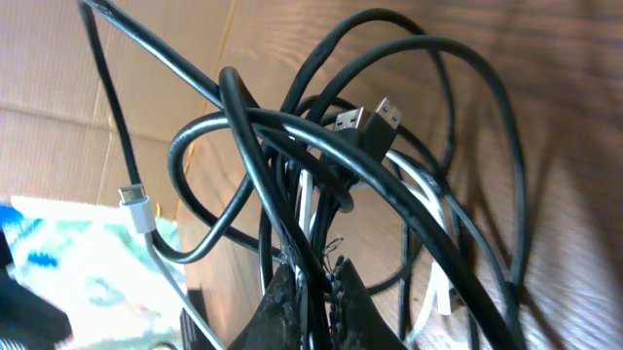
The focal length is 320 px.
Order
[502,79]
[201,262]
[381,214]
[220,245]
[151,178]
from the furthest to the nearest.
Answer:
[151,178] → [201,262] → [220,245] → [381,214] → [502,79]

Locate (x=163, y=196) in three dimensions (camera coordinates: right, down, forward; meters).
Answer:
(-0.373, 0.060, 0.807)

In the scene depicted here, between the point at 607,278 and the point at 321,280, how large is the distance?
10.7cm

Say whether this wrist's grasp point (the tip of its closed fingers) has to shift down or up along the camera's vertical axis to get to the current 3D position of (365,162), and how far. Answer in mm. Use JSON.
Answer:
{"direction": "up", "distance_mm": 37}

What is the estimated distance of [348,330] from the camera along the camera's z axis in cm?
6.0

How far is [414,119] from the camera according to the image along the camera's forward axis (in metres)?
0.200

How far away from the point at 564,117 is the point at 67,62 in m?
0.786

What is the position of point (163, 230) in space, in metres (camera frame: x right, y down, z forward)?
(-0.391, 0.154, 0.845)

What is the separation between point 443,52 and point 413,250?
120 mm

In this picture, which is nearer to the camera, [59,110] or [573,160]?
[573,160]

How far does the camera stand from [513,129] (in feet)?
0.476

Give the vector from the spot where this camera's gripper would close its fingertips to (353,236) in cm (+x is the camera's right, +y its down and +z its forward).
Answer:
(3.3, 1.1, 13.4)

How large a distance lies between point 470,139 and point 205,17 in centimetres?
68.7

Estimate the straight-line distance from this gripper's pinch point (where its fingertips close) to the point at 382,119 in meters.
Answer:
0.067

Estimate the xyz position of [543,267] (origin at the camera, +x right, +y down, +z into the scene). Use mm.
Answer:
(95, 38, 127)

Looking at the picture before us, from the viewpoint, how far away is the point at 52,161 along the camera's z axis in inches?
26.70

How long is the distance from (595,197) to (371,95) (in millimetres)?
153

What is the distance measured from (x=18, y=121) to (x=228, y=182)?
1.584 feet

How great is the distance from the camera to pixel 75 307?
82.6 centimetres

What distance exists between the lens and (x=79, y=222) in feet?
2.494

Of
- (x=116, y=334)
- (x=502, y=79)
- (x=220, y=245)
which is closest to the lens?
(x=502, y=79)

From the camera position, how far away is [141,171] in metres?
0.761

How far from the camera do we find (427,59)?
0.199m

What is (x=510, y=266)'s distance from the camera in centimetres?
13.7

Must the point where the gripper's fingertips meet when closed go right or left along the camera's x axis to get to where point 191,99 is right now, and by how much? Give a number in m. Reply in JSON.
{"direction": "left", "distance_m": 0.275}

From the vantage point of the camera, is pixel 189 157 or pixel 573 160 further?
pixel 189 157

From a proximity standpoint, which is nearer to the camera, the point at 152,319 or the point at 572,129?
the point at 572,129
